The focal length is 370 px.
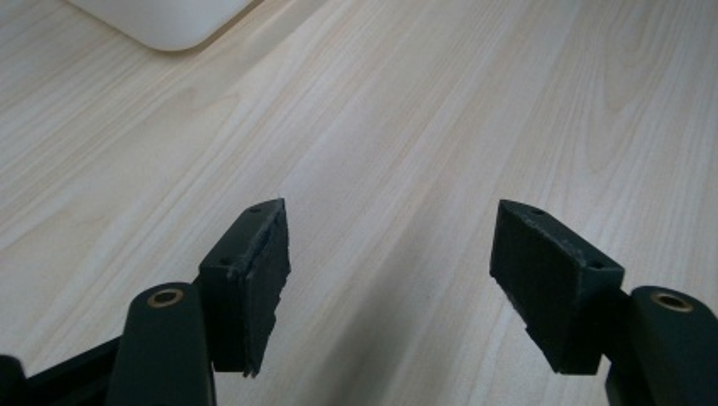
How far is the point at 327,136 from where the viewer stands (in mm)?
174

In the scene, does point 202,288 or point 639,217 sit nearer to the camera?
point 202,288

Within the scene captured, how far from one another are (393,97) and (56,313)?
0.168 m

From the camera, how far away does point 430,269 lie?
0.486 ft

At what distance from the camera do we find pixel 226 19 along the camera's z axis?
0.194 metres

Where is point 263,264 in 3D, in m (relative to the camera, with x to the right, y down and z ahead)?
(-0.021, 0.013, 0.079)

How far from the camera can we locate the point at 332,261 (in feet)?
0.485

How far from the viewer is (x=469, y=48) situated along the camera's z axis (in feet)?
0.675

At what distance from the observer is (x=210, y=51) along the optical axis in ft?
0.637

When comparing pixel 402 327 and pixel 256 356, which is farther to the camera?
pixel 402 327

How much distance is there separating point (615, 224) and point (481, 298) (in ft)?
0.240

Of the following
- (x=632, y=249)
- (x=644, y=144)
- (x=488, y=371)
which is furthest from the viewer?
(x=644, y=144)

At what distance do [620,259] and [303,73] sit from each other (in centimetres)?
17.0

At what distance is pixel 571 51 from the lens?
0.683ft

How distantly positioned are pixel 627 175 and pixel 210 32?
0.716 feet

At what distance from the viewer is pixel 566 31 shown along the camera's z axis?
216 millimetres

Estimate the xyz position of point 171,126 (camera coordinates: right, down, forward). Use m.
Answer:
(-0.088, -0.036, 0.172)
